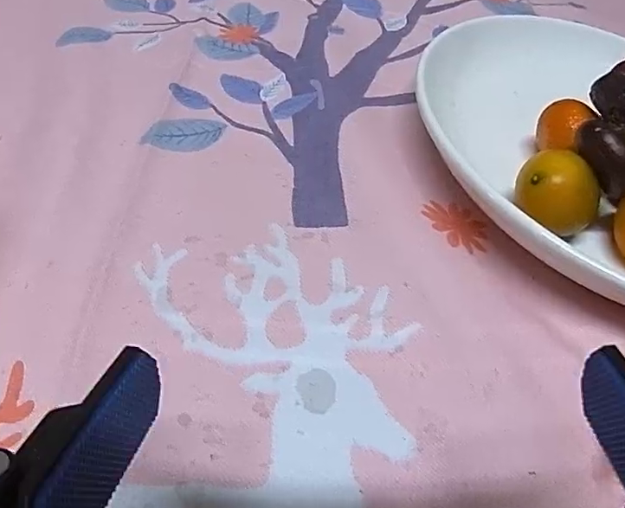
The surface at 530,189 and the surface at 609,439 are 13 cm apart.
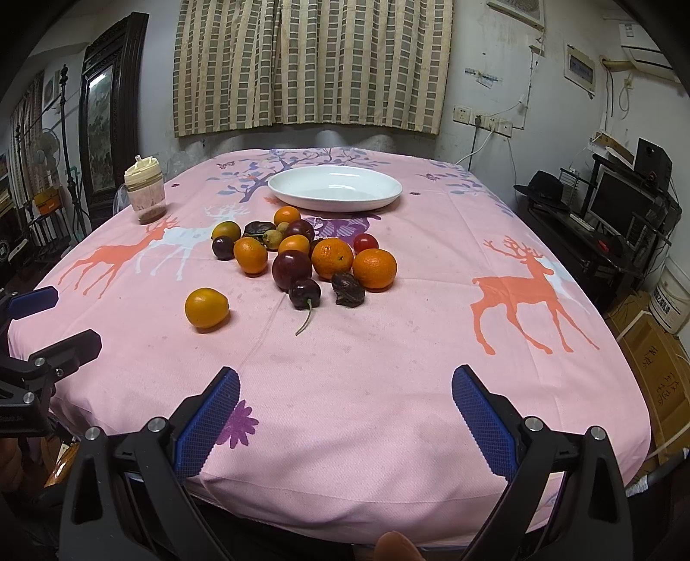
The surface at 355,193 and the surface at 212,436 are 50 cm apart.
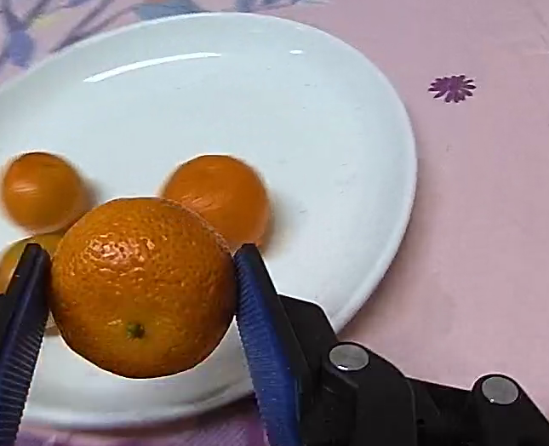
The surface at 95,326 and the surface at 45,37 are 36 cm apart.
